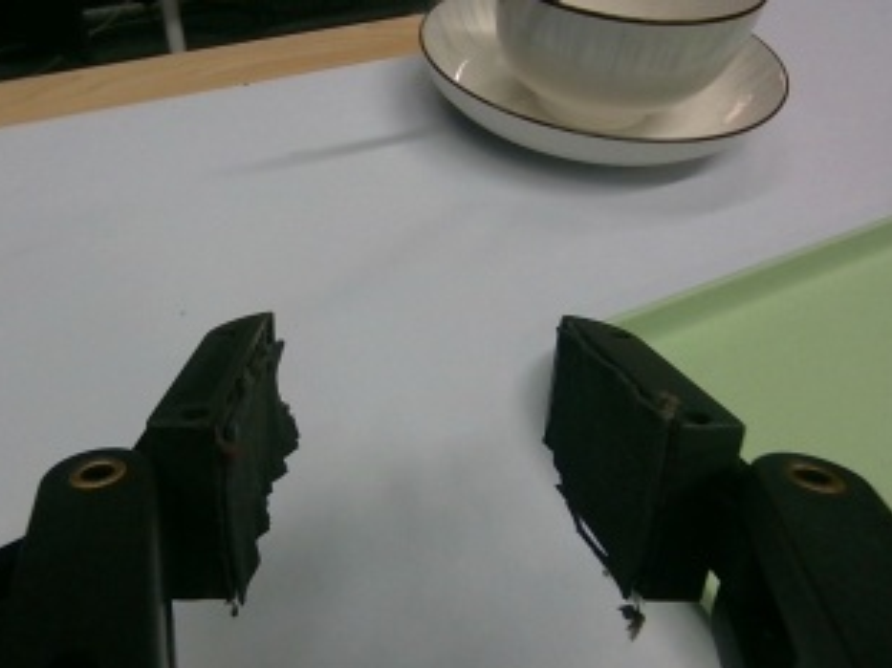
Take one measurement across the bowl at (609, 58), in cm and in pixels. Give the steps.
Actual size ≈ 9.1 cm
Edge pixels: (509, 64), (727, 64)
Size in pixels = 727 - 509 = 218 px
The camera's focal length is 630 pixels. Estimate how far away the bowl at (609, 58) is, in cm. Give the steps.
Depth = focal length · actual size / size in pixels = 630 · 9.1 / 218 = 26.3 cm
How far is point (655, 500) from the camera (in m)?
0.076
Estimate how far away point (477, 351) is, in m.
0.221
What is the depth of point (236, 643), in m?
0.156
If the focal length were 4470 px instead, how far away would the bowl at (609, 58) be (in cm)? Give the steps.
Depth = focal length · actual size / size in pixels = 4470 · 9.1 / 218 = 186.6 cm
